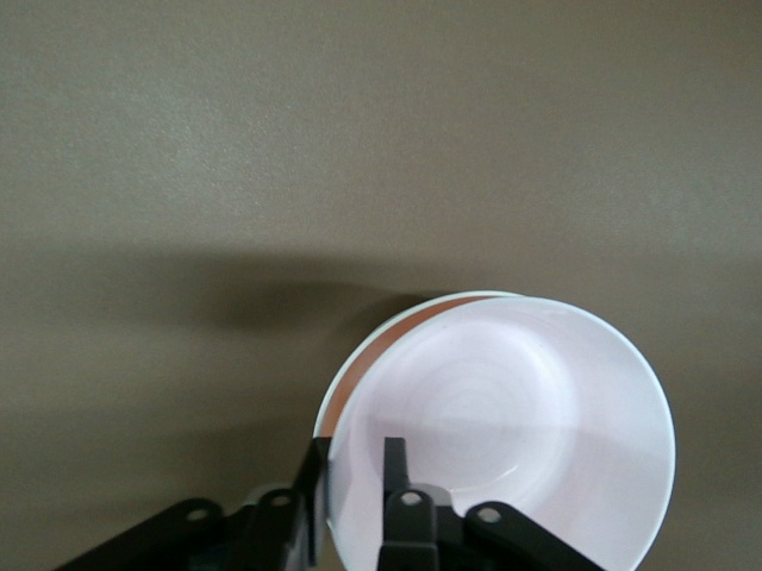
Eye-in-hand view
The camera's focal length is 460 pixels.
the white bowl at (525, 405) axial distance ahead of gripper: 0.037 m
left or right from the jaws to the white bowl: right
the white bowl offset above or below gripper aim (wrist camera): up by 0.009 m
